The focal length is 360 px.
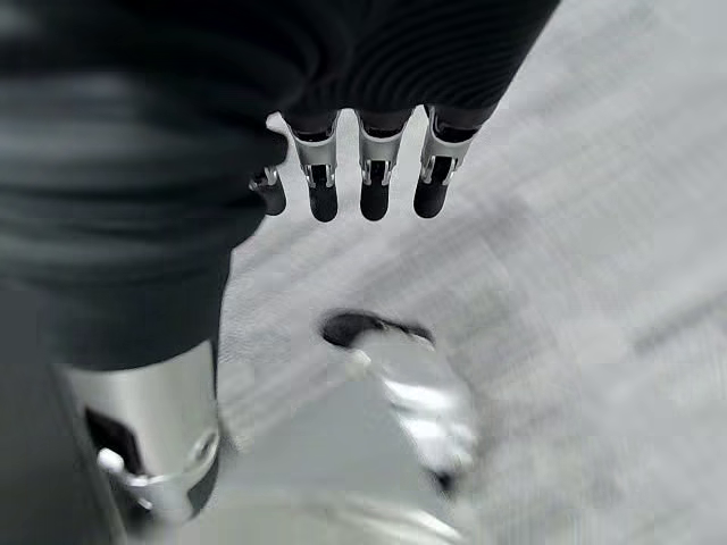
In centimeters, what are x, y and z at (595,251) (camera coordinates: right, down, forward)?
(38.6, -5.9, 54.7)

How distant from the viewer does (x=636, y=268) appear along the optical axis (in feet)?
1.755

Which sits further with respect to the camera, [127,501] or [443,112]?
[127,501]

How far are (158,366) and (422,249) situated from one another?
558 mm

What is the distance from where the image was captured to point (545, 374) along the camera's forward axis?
0.542m

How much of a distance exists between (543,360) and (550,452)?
13.5 cm

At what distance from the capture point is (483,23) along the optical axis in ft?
0.229

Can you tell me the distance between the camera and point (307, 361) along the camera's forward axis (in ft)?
1.966

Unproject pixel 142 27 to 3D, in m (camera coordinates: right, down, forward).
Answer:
(-0.024, -0.032, 0.043)

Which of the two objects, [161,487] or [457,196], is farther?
[457,196]

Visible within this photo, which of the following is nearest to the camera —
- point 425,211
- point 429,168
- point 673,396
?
point 429,168

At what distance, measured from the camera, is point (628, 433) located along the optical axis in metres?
0.514

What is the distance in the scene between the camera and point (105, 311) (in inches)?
2.20

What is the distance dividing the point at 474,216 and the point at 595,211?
180mm

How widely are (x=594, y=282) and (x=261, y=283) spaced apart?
21.09 inches

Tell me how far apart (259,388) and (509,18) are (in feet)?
1.990

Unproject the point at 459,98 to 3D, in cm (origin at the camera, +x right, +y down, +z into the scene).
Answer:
(2.9, -4.9, 9.1)

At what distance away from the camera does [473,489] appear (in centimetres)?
54.2

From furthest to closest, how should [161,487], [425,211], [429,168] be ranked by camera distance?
[425,211] → [429,168] → [161,487]

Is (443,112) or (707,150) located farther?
(707,150)

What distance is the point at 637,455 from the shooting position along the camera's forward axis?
50.9cm

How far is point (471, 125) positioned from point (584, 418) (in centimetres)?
57.4

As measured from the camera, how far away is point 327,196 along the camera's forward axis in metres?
0.189
